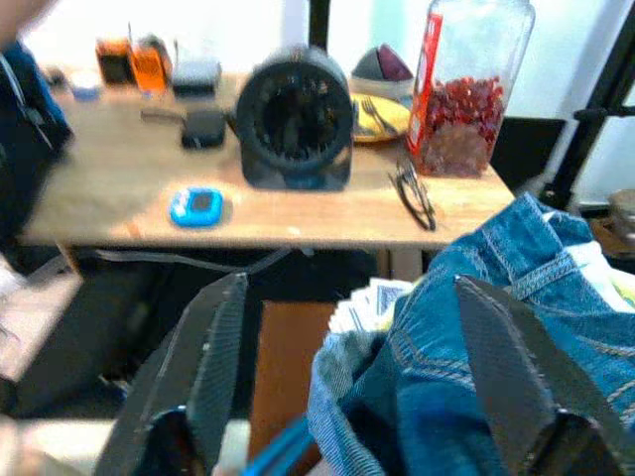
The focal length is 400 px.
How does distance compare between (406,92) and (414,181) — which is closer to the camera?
(414,181)

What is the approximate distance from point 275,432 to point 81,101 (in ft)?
2.66

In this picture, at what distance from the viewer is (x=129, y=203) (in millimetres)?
538

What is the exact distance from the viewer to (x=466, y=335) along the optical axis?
0.10m

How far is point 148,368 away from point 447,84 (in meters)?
0.57

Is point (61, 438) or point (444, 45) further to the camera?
point (61, 438)

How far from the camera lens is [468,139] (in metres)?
0.58

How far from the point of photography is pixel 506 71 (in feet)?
1.76

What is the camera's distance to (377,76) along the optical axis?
0.81 meters

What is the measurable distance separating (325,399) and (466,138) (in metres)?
0.51

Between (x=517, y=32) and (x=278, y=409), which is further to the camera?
(x=517, y=32)

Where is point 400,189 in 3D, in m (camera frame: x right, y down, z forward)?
(0.117, -0.060, 0.576)

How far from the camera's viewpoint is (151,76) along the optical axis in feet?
2.87

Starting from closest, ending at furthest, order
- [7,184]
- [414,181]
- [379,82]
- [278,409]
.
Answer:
[278,409]
[7,184]
[414,181]
[379,82]

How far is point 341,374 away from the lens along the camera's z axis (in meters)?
0.21

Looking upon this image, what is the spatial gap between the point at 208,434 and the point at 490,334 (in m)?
0.06

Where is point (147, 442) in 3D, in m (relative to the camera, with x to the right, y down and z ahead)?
(-0.026, 0.032, 0.061)

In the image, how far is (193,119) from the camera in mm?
699

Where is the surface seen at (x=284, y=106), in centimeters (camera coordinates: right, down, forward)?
(-4.5, -16.4, 52.2)

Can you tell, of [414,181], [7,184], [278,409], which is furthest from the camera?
[414,181]

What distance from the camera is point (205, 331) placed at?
8.0cm

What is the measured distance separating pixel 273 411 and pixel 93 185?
1.404ft

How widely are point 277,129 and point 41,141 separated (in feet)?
1.11
